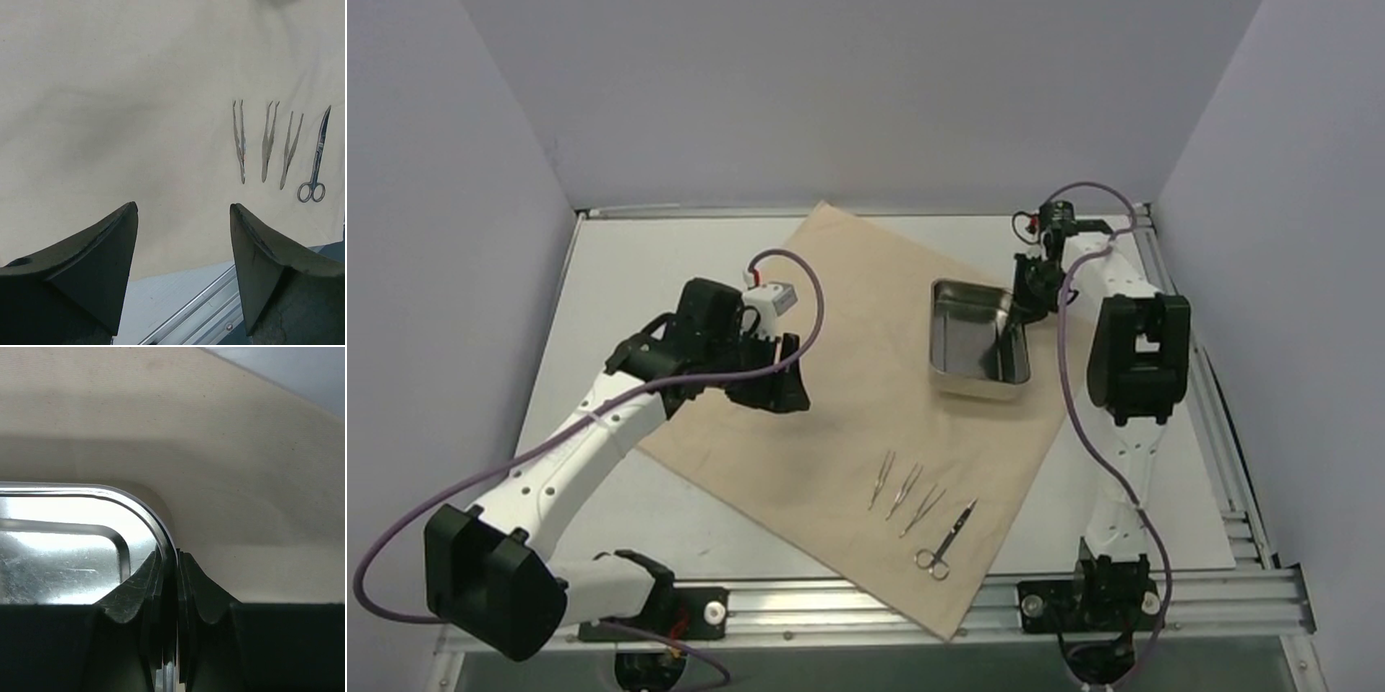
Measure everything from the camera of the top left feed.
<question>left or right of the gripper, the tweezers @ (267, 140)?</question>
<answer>right</answer>
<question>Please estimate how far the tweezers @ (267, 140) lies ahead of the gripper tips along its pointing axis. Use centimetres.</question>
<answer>17.6 centimetres</answer>
